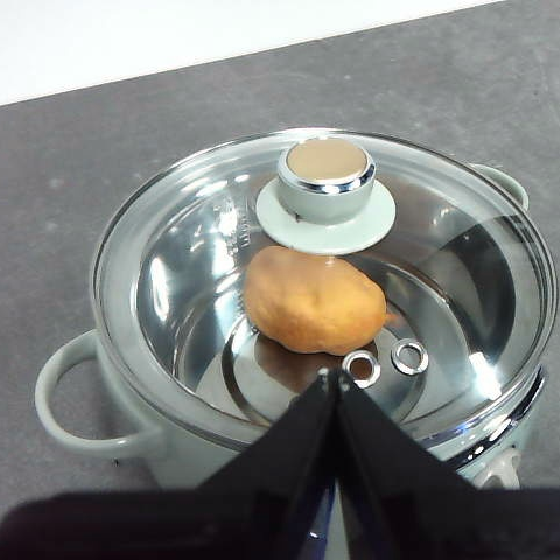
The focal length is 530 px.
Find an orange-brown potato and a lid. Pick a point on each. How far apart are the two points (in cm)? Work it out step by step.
Orange-brown potato: pixel (310, 302), depth ≈ 31.3 cm
Lid: pixel (319, 224), depth ≈ 25.1 cm
Difference in the image plane ≈ 4.0 cm
Depth difference = 31.3 - 25.1 = 6.2 cm
Straight-line distance = √(difference in the image plane² + depth difference²) = √(4.0² + 6.2²) = 7.4 cm
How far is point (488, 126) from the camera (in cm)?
63.4
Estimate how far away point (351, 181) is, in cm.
23.8
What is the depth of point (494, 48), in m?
0.781
